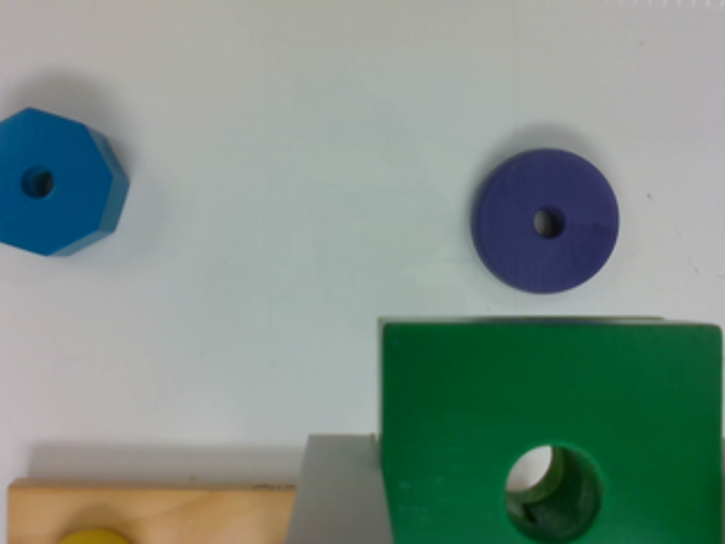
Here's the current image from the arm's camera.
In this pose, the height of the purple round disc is 0.015 m.
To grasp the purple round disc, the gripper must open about 0.077 m.
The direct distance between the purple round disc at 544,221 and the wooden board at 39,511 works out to 0.308 m.
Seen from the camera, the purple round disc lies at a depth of 0.385 m.
